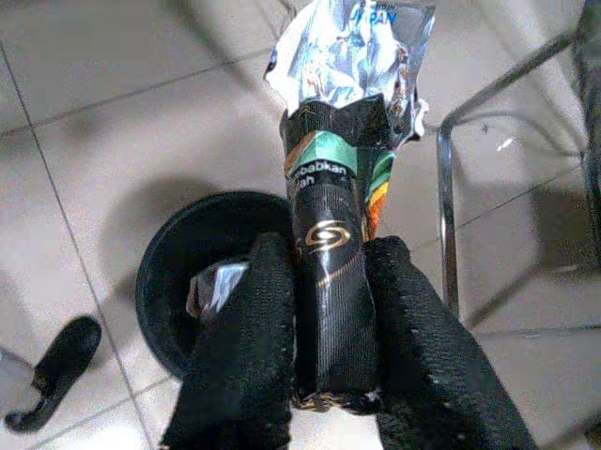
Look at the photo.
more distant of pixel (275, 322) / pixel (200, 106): Pixel (200, 106).
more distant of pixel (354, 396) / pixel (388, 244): Pixel (388, 244).
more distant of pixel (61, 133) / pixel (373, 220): Pixel (61, 133).
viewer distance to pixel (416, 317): 65mm.
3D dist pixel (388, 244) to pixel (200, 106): 768mm.
